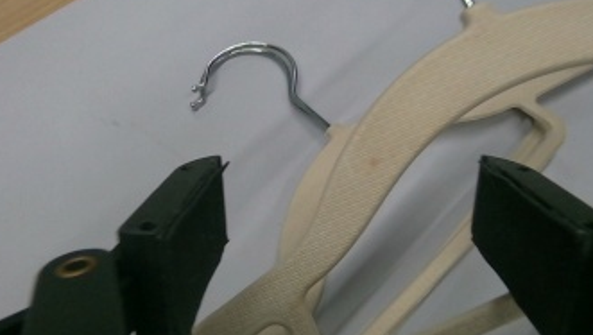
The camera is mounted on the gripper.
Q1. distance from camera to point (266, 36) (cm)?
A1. About 21.7 cm from the camera.

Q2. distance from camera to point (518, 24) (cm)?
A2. About 9.3 cm from the camera.

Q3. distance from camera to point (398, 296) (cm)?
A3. About 15.1 cm from the camera.

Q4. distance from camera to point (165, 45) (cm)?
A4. About 21.8 cm from the camera.

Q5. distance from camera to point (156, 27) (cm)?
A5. About 22.5 cm from the camera.

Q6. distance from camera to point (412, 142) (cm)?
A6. About 9.6 cm from the camera.

